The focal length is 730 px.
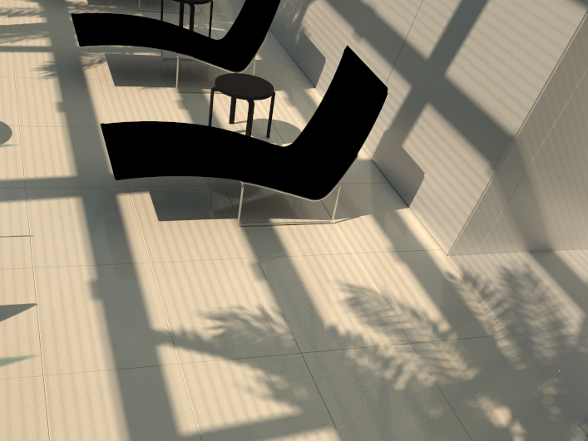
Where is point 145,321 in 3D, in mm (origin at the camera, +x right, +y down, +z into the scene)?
(-995, 665, 4814)

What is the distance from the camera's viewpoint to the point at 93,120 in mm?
7316

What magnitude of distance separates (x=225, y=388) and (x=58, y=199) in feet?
8.10

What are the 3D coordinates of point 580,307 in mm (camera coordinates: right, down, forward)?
(2270, 684, 5778)

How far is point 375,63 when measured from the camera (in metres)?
7.78

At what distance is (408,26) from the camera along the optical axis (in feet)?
24.1

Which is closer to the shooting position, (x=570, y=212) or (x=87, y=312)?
(x=87, y=312)

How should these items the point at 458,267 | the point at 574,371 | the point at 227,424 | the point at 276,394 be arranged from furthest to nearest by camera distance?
the point at 458,267, the point at 574,371, the point at 276,394, the point at 227,424

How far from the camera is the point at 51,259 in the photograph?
17.3 feet

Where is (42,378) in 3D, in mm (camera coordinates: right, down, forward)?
(-1503, 921, 4212)

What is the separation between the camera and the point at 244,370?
4.54 metres

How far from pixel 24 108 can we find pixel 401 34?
11.9 feet

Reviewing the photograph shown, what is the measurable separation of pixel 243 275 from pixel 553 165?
2603 mm

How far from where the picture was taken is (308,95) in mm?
8711

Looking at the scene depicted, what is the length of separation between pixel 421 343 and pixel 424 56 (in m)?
3.01

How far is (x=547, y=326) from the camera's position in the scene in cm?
548

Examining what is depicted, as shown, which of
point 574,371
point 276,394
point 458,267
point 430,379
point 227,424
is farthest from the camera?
point 458,267

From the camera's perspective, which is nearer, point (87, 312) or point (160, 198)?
point (87, 312)

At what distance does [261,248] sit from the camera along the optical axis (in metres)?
5.81

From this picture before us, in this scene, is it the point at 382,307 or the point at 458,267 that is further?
the point at 458,267

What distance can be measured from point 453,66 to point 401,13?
3.84 feet

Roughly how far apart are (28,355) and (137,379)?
69 centimetres

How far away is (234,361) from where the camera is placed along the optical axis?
4601 mm
